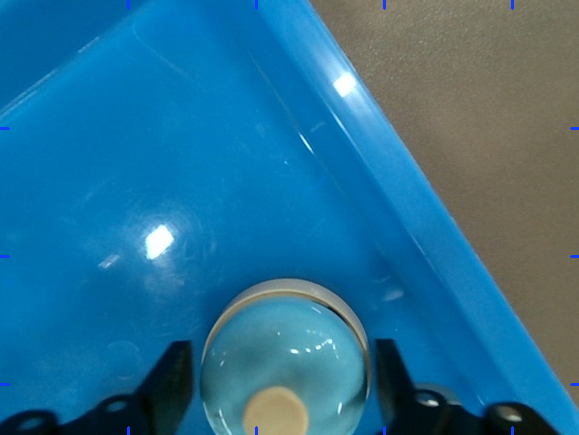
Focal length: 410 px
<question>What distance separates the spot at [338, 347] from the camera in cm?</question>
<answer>13.4 cm or so.</answer>
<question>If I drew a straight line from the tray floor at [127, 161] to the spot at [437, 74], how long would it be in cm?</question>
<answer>It's about 12.6 cm.</answer>
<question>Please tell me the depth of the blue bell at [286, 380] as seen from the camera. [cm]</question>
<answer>The depth is 12.8 cm.</answer>
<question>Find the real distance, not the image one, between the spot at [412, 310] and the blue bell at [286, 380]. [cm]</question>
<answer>Around 6.1 cm.</answer>
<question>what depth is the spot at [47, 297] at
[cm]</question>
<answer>Depth: 17.6 cm.</answer>
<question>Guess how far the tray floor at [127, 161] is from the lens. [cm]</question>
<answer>Depth: 16.6 cm.</answer>
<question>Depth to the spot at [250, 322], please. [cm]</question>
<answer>It's about 13.8 cm away.</answer>
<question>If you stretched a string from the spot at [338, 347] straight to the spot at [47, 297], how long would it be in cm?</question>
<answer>They're about 12.4 cm apart.</answer>
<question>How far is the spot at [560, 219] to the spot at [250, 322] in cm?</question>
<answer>Around 12.6 cm, point to point.</answer>
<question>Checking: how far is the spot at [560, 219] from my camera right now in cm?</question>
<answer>About 15.6 cm.</answer>
